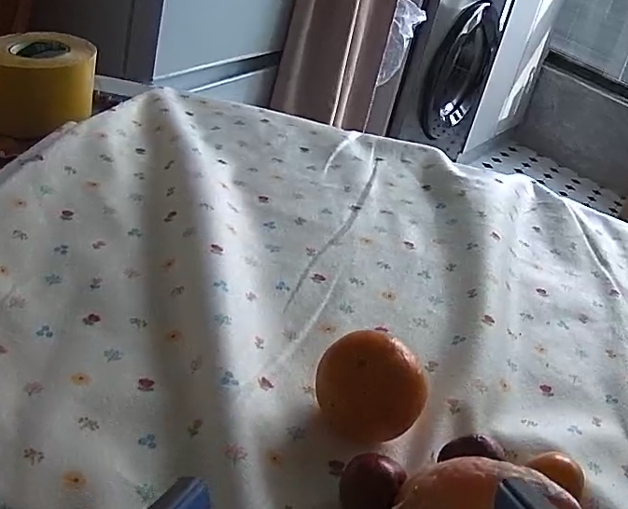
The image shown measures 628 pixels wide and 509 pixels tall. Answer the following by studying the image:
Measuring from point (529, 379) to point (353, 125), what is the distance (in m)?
1.101

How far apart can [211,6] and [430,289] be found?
763 millimetres

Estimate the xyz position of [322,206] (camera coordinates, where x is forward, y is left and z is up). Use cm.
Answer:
(41.4, -0.5, 2.9)

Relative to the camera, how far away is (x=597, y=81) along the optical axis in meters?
2.665

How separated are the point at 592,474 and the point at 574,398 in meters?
0.053

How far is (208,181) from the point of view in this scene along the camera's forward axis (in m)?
0.386

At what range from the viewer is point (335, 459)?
0.251 m

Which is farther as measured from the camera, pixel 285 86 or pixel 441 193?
pixel 285 86

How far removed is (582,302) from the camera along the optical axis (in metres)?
0.389

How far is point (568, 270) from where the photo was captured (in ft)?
1.385

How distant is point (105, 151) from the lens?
1.294 ft

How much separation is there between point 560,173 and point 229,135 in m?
2.379

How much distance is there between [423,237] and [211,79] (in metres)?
0.746

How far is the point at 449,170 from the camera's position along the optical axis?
48.6 centimetres

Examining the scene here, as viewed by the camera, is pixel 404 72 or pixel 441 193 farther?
pixel 404 72

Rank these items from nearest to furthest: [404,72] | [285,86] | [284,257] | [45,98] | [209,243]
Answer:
[209,243]
[284,257]
[45,98]
[285,86]
[404,72]

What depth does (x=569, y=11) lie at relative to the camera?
2.634 metres

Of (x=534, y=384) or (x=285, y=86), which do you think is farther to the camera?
(x=285, y=86)

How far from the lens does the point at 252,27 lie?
1096 millimetres

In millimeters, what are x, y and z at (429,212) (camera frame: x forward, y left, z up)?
(439, -73, 28)

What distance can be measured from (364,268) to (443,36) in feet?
4.765

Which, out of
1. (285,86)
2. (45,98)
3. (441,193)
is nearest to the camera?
(45,98)

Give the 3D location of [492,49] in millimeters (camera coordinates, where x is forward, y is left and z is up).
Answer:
(2002, -530, 631)
